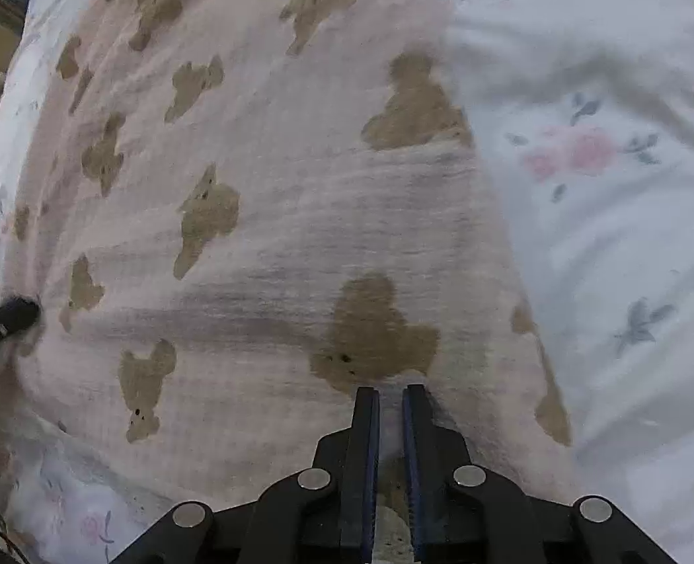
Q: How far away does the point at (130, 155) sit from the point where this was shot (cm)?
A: 19.2
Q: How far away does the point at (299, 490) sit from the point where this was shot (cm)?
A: 7.4
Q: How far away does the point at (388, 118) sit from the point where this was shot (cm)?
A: 13.2
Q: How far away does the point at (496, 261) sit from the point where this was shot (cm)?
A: 10.9
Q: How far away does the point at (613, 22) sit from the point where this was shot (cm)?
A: 11.6
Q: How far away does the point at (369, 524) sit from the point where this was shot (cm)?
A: 6.8
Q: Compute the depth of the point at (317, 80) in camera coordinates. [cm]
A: 14.7
